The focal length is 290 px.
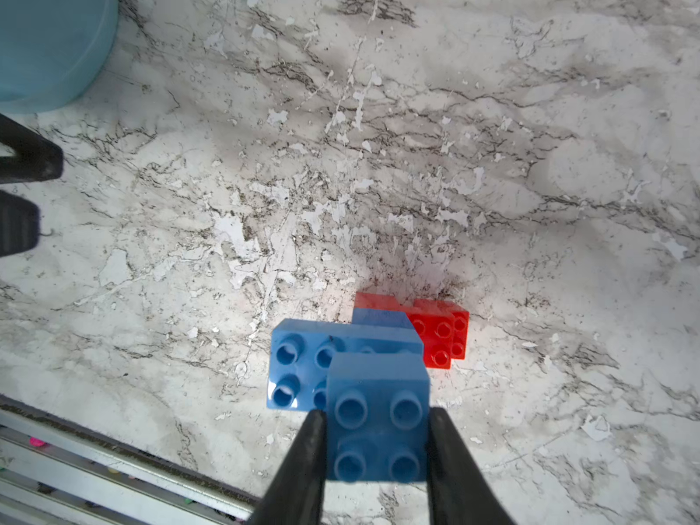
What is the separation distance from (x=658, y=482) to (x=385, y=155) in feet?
1.133

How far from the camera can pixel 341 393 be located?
0.282 ft

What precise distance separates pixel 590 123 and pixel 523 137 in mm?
56

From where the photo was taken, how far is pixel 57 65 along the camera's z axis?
0.769 ft

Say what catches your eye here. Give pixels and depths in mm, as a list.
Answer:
- oblong brick (301, 368): 116 mm
- blue square lego brick (378, 436): 85 mm

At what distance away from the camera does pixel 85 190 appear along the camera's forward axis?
241 millimetres

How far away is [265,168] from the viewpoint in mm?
235

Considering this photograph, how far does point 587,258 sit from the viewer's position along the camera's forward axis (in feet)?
0.747

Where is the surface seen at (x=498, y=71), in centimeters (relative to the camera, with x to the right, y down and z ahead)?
(11.8, -14.1, 22.4)

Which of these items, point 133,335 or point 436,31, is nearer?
point 436,31

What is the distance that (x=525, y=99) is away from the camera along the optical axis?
224mm

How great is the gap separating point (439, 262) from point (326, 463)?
17.5 cm

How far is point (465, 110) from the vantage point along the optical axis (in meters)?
0.226

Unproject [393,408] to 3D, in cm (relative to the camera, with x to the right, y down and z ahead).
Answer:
(1.3, 3.9, 8.4)

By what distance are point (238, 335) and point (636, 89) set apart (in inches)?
14.50

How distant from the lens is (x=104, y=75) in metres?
0.236
